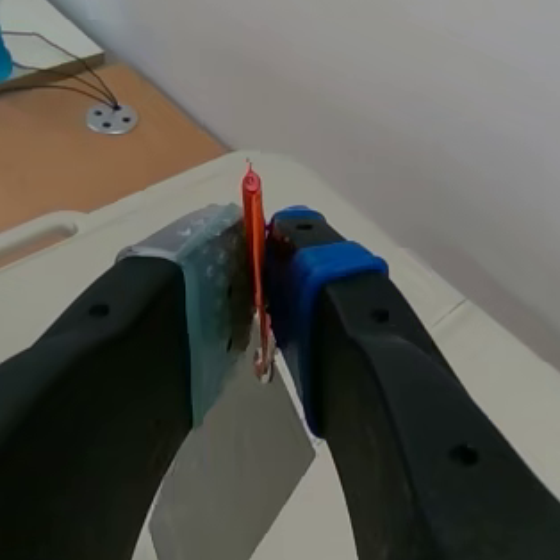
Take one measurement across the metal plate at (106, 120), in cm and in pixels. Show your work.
True size ≈ 7.1 cm
Edge pixels: (86, 117), (136, 121)
Size in the image = √((136 − 86)² + (121 − 117)²) = 50 px
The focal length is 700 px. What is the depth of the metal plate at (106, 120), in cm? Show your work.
Depth = focal length × true size / size in the image = 700 × 7.1 / 50 = 99.4 cm
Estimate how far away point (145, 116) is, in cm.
103.3
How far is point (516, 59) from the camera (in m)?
0.637
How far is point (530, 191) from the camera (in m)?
0.682
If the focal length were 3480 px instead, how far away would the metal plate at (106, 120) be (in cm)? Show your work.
Depth = focal length × true size / size in the image = 3480 × 7.1 / 50 = 494.2 cm
